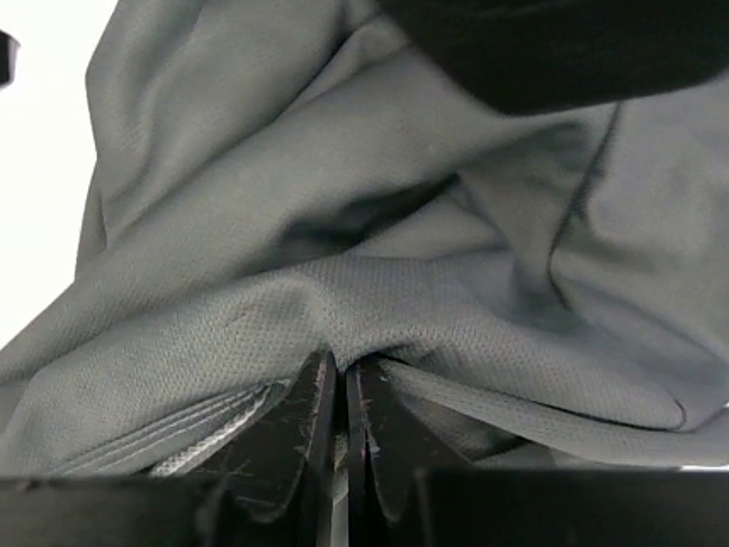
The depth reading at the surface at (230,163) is 18.5 cm.
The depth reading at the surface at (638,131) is 18.8 cm.
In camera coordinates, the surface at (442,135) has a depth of 18.3 cm.
